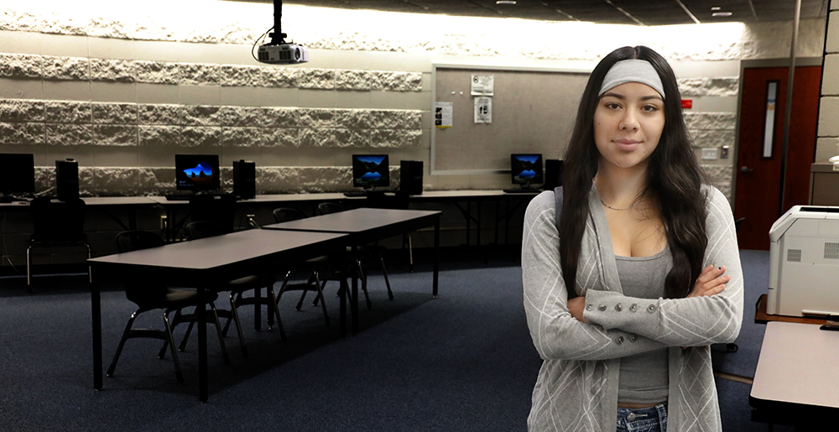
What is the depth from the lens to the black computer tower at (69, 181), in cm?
589.1
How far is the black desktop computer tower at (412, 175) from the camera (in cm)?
721.5
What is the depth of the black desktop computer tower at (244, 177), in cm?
654.7
